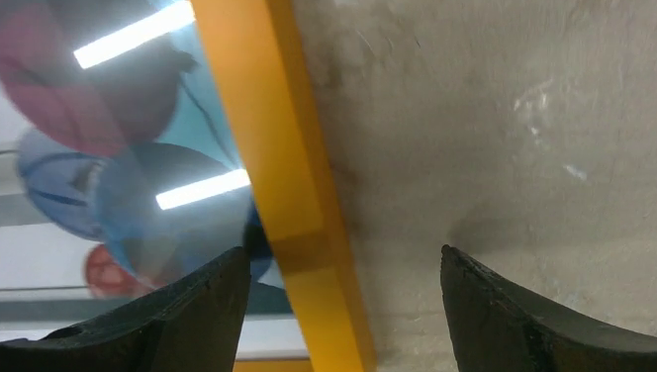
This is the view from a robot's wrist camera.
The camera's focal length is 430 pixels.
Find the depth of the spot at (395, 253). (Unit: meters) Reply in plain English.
In this image, the depth of the spot at (395, 253) is roughly 0.157 metres.
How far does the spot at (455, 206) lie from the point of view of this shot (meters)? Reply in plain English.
The spot at (455, 206) is at a depth of 0.144 metres.
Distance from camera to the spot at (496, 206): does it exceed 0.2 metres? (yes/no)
No
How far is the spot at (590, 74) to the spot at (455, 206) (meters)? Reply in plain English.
In the real scene, the spot at (590, 74) and the spot at (455, 206) are separated by 0.056 metres, point to point.
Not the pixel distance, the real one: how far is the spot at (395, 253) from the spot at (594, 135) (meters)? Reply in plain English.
A string stretched from the spot at (395, 253) to the spot at (594, 135) would measure 0.076 metres.
